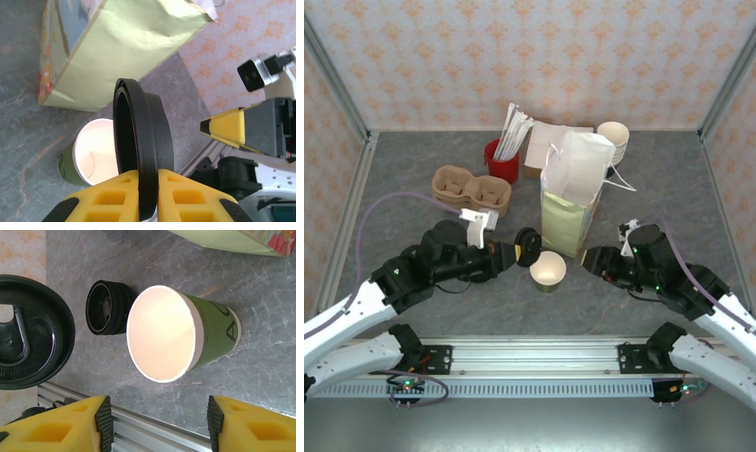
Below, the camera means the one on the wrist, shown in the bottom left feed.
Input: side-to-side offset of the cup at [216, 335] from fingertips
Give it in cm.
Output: Right by 5.3 centimeters
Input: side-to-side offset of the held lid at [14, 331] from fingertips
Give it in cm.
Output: Left by 10.2 centimeters
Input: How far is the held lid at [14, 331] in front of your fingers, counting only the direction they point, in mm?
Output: 75 millimeters
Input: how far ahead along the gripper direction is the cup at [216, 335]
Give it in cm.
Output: 12.0 centimeters
